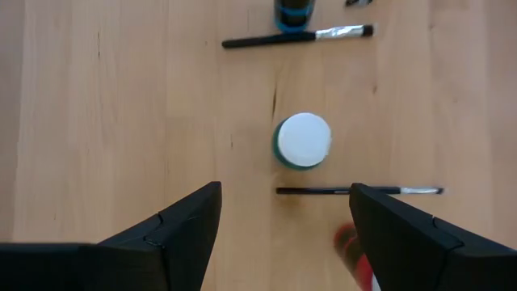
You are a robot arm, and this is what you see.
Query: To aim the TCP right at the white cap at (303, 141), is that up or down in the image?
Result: Up.
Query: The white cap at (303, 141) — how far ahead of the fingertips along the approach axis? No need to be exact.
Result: Roughly 3 cm.
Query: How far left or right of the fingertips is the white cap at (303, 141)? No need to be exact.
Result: Right: 1 cm.
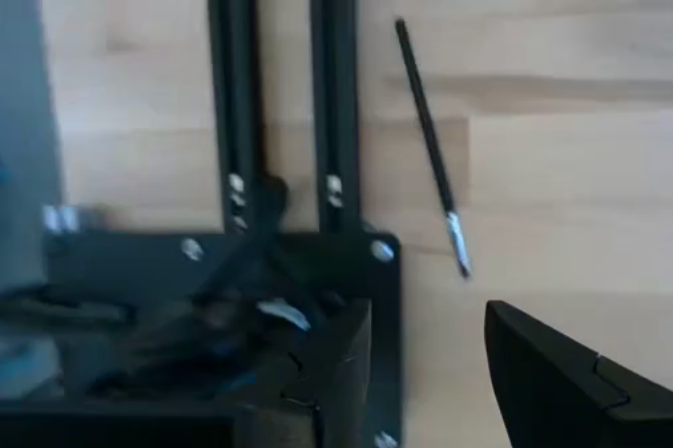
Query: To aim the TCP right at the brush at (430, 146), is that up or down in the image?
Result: Up.
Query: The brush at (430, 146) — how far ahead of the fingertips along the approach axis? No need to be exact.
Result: Roughly 14 cm.
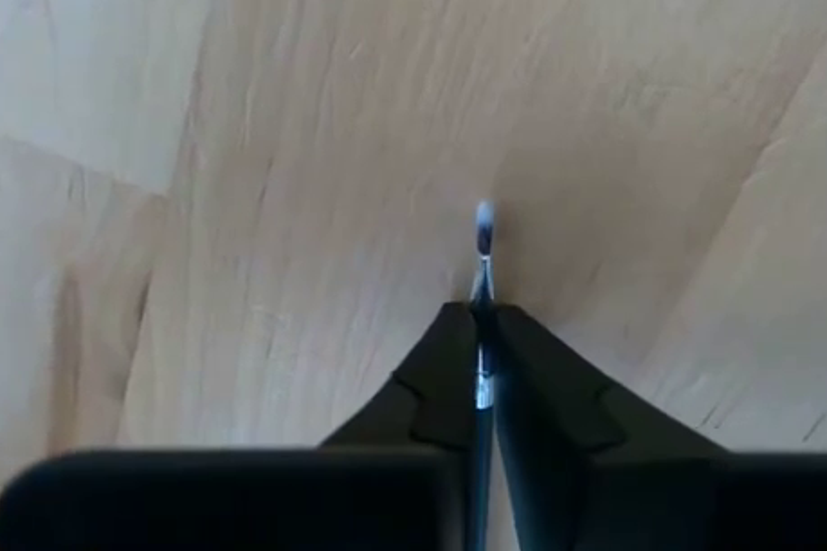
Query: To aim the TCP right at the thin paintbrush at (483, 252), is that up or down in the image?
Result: Up.
